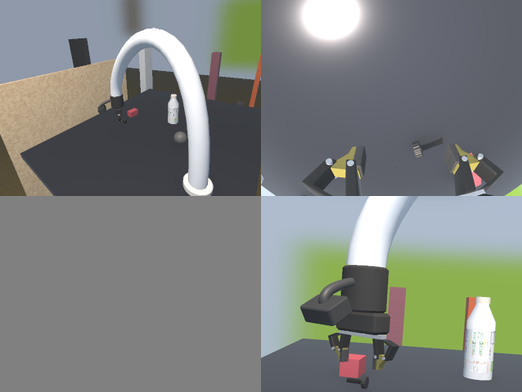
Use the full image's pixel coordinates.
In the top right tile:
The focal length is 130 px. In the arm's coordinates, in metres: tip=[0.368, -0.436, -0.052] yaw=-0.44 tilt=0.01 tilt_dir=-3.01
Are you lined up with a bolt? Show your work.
Bolt: pixel (421, 148)
Where the gripper would land: (402, 120)
Offset right in the image ≈ 0.023 m
Offset up in the image ≈ -0.029 m
Image right, in the arm's axes = (cos(yaw), sin(yaw)) = (cos(-0.44), sin(-0.44)) = (0.905, -0.426)
Image up, in the arm's axes = (-sin(yaw), cos(yaw)) = (0.426, 0.905)
Move = offset right × image right + offset up × image up = 0.023 × (0.905, -0.426) + (-0.029) × (0.426, 0.905) = (0.008, -0.036) m
New position = tip + move = (0.368, -0.436) + (0.008, -0.036) = (0.376, -0.472) m
Distance to move = √(0.008² + (-0.036)²) = 0.037 m
Lined up (within 0.02 m)? 0.037 ≥ 0.02, so no
